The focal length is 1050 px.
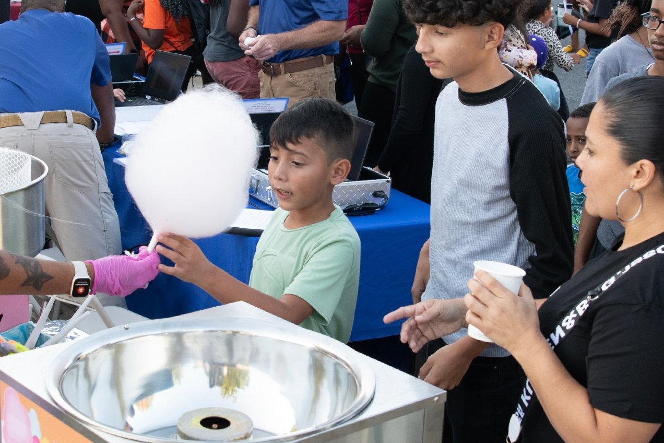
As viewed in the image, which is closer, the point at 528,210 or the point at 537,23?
the point at 528,210

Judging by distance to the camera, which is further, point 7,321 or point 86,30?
point 86,30

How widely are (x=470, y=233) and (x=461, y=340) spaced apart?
0.42 metres

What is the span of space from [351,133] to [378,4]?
2.56 meters

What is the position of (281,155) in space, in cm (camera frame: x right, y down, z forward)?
(-13, -17, 272)

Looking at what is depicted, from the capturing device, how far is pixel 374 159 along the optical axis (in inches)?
228

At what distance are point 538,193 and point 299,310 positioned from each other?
61 centimetres

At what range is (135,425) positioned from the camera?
1736mm

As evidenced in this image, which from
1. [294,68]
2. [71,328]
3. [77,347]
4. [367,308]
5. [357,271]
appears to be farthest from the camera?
[294,68]

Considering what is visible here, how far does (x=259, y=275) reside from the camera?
2.80 m

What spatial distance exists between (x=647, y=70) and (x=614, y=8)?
3347 mm

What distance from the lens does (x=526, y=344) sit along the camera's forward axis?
5.83 ft

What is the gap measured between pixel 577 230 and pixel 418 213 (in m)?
0.75

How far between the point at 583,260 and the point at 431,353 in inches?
21.9

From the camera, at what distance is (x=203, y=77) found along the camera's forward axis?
845 cm

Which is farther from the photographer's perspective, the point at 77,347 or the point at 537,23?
the point at 537,23

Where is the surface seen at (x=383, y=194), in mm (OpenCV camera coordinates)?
(185, -101, 3906)

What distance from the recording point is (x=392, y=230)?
3771mm

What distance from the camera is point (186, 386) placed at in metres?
1.80

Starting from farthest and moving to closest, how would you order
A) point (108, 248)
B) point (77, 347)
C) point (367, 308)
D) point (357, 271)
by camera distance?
point (108, 248), point (367, 308), point (357, 271), point (77, 347)

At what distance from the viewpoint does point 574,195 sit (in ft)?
13.9

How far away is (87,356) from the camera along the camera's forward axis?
1.68 metres

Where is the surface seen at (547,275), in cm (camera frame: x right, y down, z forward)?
(48, 12, 246)
